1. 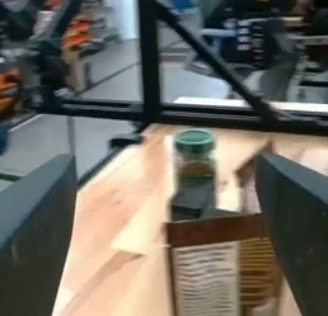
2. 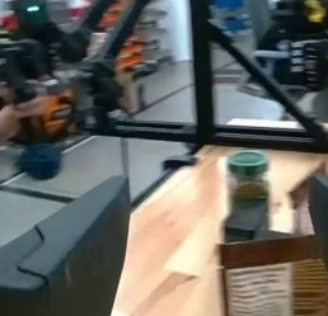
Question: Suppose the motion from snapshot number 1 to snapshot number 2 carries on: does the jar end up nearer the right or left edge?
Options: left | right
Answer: right

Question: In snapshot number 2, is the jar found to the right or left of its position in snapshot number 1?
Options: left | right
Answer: right

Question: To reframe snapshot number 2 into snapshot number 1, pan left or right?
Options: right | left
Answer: right

